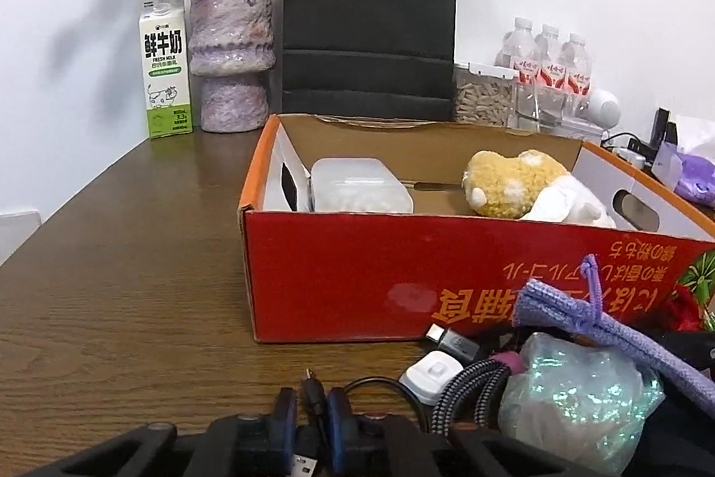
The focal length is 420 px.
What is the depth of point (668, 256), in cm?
17.6
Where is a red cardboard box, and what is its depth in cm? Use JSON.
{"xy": [327, 276], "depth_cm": 18.1}
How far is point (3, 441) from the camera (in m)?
0.150
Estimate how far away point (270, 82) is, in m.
0.618
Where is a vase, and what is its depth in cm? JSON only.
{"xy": [231, 23], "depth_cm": 49.2}
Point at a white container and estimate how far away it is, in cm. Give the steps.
Pixel: (342, 183)
Edges: (311, 184), (404, 186)
Size in the image = √((404 - 311)² + (186 - 184)²) = 93 px
Real size ≈ 6.6 cm
Depth = focal length × real size / size in the image = 420 × 6.6 / 93 = 29.8 cm
